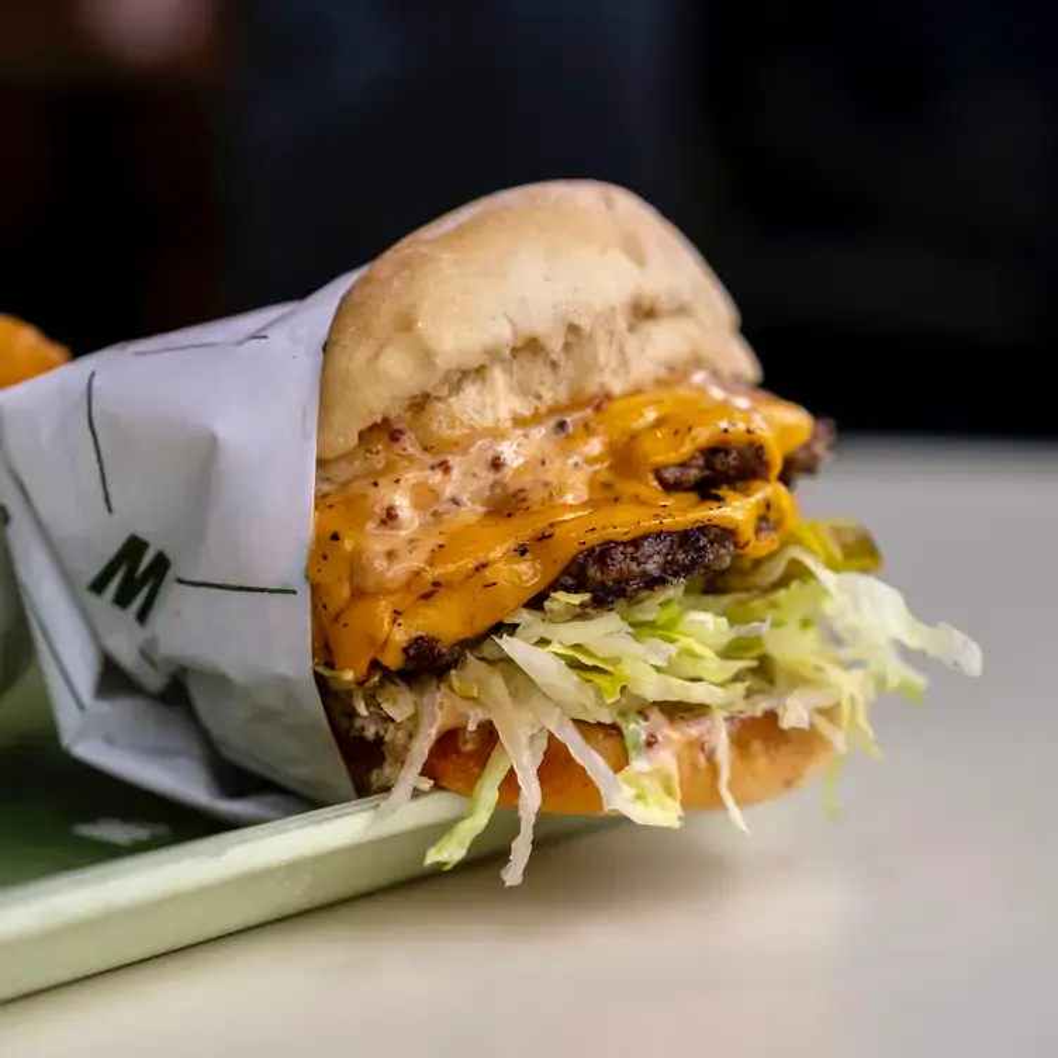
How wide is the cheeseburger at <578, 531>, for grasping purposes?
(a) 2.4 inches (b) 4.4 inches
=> (b) 4.4 inches
